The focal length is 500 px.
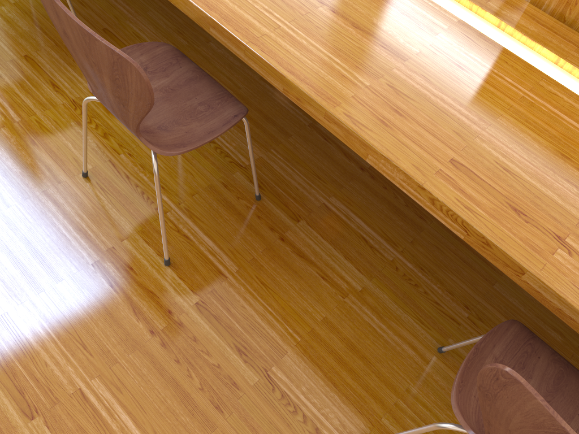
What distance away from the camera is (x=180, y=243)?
1488mm

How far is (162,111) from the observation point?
4.17 feet

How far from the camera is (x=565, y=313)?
0.87m

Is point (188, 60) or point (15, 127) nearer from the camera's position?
point (188, 60)

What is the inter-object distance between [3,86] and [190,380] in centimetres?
122

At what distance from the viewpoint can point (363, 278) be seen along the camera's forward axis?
1510mm

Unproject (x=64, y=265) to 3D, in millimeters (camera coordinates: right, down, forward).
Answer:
(-627, 135, 1399)

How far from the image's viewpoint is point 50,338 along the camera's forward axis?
4.21 feet

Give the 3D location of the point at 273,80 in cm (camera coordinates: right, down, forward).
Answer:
(-4, -30, 110)

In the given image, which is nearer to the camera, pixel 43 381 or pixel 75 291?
pixel 43 381

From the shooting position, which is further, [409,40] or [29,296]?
[29,296]

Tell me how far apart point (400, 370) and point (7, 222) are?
3.90 feet

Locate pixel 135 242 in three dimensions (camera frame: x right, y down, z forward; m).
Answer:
(-0.45, 0.08, 1.47)

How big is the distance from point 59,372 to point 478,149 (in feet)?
3.65

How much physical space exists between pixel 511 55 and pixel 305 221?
2.43ft

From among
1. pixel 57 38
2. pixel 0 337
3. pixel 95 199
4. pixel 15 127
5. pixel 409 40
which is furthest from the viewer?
pixel 57 38

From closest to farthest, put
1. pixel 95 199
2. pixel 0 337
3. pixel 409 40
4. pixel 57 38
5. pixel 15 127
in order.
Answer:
pixel 409 40 < pixel 0 337 < pixel 95 199 < pixel 15 127 < pixel 57 38

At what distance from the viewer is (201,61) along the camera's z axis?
1.94m

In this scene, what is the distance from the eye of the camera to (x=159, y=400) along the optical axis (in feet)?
4.07

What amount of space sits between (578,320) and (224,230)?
98 centimetres

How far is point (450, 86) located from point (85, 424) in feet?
3.78

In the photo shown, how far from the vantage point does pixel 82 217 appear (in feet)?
4.89

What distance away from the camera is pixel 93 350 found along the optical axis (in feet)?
4.21
